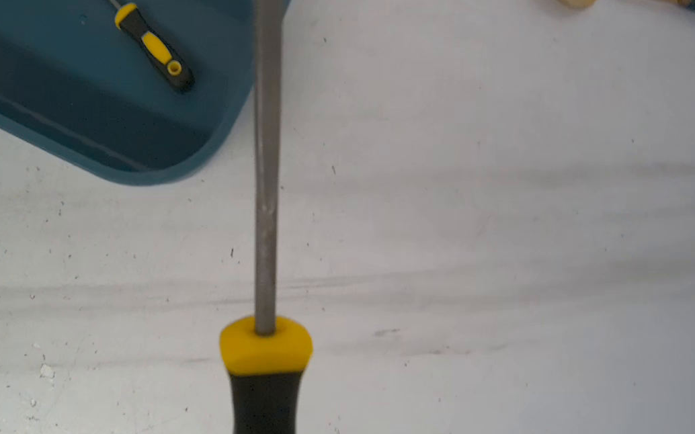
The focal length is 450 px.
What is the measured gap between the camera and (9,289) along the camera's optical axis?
0.775 feet

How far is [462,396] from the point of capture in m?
0.29

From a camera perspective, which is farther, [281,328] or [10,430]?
[10,430]

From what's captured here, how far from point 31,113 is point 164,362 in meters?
0.16

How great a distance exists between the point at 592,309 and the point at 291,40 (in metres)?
0.25

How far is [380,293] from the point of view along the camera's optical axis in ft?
0.95

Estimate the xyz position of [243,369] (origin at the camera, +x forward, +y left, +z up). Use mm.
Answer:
(78, 19, -25)

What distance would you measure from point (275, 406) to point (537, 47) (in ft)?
1.05

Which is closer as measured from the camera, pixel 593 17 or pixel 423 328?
pixel 423 328

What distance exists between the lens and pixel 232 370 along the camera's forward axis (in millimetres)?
78

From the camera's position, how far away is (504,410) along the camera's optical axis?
0.30 meters

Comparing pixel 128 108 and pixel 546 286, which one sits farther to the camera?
pixel 546 286

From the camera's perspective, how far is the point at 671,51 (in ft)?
1.17

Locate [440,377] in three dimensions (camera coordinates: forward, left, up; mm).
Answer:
(292, -54, -93)

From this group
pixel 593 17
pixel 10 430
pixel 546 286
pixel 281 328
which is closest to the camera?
pixel 281 328

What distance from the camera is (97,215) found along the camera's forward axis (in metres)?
0.25

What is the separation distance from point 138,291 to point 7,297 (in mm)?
77

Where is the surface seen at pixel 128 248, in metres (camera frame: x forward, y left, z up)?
(0.255, 0.134, -0.018)

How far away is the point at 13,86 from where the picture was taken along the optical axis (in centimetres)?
24.6

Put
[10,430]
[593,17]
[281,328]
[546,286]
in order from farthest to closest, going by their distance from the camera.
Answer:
[593,17]
[546,286]
[10,430]
[281,328]

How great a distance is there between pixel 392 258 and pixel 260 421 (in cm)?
21.9

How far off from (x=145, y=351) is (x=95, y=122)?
5.27 inches

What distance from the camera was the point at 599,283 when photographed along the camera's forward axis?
0.32 metres
